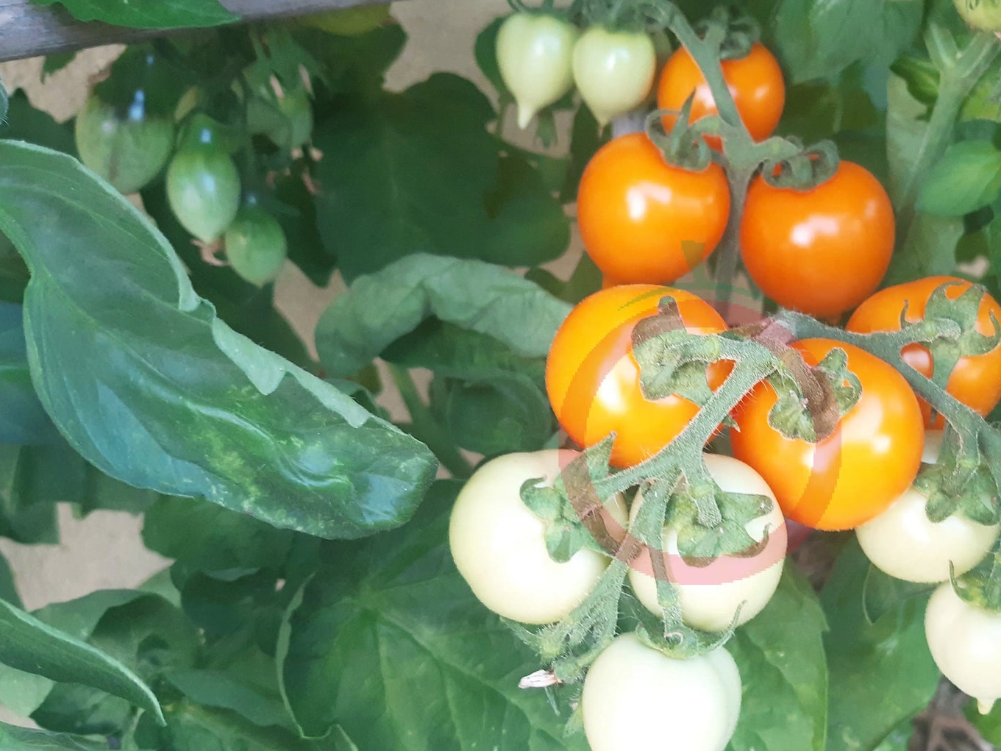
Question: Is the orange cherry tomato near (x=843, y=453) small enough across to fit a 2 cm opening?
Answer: no

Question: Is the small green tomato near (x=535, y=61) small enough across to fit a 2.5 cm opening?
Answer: yes

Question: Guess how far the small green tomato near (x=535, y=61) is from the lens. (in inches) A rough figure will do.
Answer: 12 in

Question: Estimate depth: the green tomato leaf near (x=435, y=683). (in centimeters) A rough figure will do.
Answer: 29 cm

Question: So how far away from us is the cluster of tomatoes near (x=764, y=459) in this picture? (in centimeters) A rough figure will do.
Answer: 25 cm

